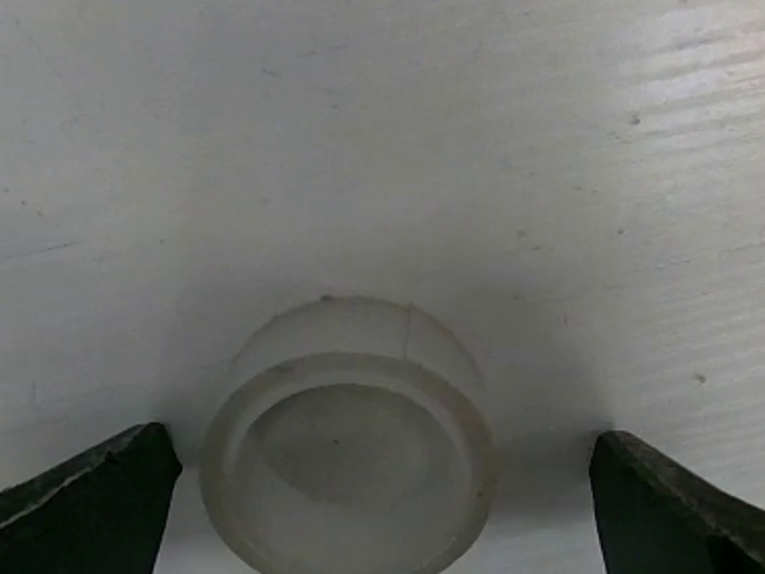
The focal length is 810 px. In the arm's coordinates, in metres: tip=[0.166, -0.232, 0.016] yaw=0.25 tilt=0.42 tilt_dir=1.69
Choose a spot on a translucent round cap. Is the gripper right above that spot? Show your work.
Translucent round cap: pixel (345, 476)
Going straight down, the gripper lands at: (378, 445)
Gap right in the image: about -0.006 m
Gap up in the image: about -0.008 m
Image right, in the arm's axes = (cos(yaw), sin(yaw)) = (cos(0.25), sin(0.25)) = (0.969, 0.247)
Image up, in the arm's axes = (-sin(yaw), cos(yaw)) = (-0.247, 0.969)
Move = gap right * image right + gap up * image up = -0.006 * (0.969, 0.247) + (-0.008) * (-0.247, 0.969) = (-0.004, -0.009) m
New position = tip + move = (0.166, -0.232) + (-0.004, -0.009) = (0.162, -0.241) m
Distance to move = sqrt((-0.004)^2 + (-0.009)^2) = 0.010 m
Lined up (within 0.02 m)? 0.010 < 0.02, so yes
